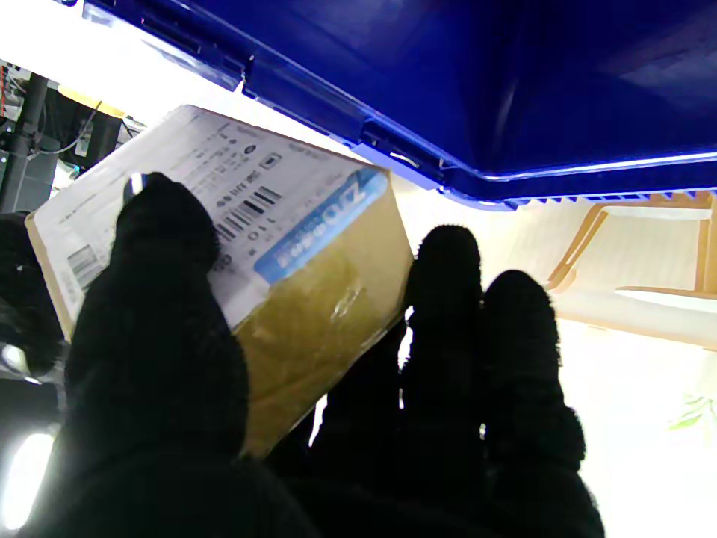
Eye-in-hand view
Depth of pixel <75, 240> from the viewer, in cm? approximately 12.3cm
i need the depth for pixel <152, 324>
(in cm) approximately 6.2cm
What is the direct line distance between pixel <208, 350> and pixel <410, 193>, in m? approximately 0.740m
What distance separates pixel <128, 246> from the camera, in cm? approximately 7.4cm
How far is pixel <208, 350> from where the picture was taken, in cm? approximately 6.4cm
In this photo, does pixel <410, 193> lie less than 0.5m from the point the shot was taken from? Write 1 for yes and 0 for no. 0
